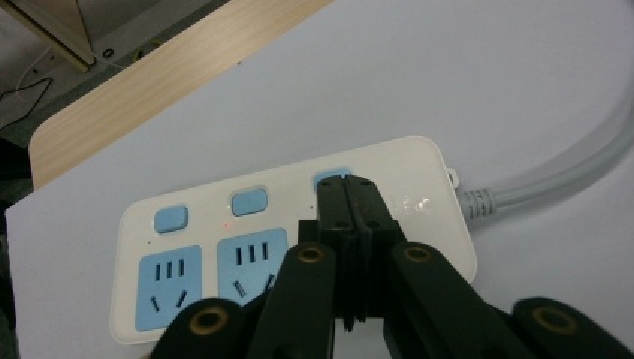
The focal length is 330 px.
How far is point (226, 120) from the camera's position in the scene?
0.220 meters

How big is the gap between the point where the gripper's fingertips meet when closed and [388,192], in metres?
0.037

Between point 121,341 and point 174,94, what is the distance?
0.194 m

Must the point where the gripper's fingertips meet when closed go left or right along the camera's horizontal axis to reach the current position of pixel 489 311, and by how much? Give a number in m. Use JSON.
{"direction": "right", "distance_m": 0.020}

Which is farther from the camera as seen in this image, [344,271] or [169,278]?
[169,278]

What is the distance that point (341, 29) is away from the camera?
0.747ft

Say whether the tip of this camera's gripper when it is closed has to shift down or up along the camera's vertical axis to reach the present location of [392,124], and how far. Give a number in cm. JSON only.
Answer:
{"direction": "up", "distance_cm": 4.0}

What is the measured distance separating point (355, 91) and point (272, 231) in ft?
0.349

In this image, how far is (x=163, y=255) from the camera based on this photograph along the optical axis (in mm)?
157

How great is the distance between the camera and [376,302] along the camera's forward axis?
0.080 meters

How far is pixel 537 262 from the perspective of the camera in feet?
0.482

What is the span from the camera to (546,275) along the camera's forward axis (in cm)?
14.4

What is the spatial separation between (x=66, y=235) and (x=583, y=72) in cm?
32.8

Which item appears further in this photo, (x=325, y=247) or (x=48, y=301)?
(x=48, y=301)

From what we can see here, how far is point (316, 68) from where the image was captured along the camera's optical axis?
22.0cm

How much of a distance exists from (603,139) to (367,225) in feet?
0.508

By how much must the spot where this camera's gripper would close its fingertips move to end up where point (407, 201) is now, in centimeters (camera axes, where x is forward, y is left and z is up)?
(2.6, -2.9, -0.2)

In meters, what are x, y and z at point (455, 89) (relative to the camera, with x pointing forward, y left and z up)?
(0.190, -0.081, 0.053)

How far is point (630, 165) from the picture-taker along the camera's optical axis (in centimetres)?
15.4

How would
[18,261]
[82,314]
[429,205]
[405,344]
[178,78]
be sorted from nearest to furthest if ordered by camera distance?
[405,344]
[429,205]
[82,314]
[18,261]
[178,78]

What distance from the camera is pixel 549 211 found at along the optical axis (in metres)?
0.154

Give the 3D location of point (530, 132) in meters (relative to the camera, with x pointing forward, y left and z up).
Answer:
(0.170, -0.112, 0.025)

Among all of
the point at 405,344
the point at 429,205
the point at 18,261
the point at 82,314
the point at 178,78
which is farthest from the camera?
the point at 178,78

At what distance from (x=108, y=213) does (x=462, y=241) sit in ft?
0.697

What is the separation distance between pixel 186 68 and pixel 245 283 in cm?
21.5

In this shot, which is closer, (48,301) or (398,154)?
(398,154)

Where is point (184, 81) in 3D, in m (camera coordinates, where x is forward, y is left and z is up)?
(0.274, 0.112, 0.083)
